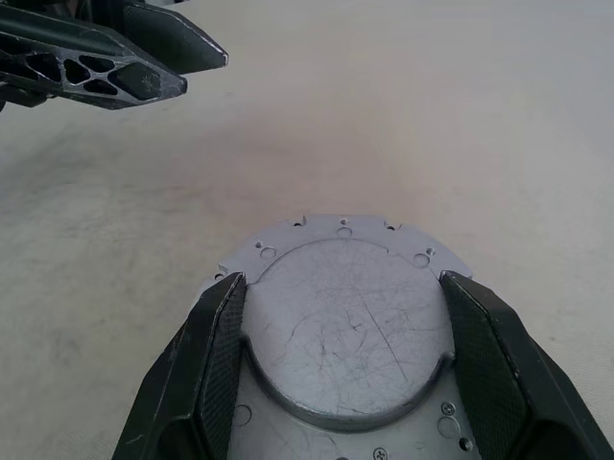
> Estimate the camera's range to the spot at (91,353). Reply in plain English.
The spot at (91,353) sits about 14.2 cm away.
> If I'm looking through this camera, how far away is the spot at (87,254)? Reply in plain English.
The camera is 18.4 cm from the spot at (87,254).
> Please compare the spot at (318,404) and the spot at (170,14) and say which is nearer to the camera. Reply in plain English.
Looks like the spot at (318,404).
